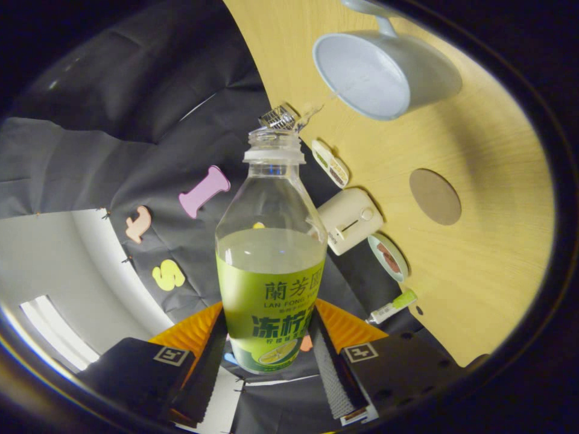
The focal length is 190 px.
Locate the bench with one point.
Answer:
(480, 241)

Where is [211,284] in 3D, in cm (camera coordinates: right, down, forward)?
(-40.1, 41.2, 90.8)

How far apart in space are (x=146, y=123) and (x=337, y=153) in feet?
2.983

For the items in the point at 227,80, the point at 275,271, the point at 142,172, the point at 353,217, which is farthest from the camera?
the point at 142,172

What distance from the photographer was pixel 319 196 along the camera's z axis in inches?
30.58

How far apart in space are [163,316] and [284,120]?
1644mm

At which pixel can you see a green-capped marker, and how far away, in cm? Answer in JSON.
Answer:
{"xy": [392, 307], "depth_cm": 51.2}

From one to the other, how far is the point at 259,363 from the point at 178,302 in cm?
117.1

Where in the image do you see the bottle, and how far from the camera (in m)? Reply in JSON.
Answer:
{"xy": [269, 259], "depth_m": 0.082}

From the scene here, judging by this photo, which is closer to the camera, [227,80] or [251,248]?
[251,248]

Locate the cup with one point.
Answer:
(381, 72)

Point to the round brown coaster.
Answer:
(435, 196)

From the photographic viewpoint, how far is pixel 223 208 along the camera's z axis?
86.2 centimetres

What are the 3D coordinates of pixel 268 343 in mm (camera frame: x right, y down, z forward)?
(-10, 84, 89)

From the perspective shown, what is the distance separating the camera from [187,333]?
7.6cm

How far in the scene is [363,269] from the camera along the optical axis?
76.2 centimetres

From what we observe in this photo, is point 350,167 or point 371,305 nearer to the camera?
point 350,167

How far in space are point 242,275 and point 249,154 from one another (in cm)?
6.7

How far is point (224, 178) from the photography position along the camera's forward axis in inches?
33.03

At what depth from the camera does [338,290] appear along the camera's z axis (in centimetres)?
79.2

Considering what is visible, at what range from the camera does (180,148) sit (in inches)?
32.90

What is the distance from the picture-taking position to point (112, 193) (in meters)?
0.860
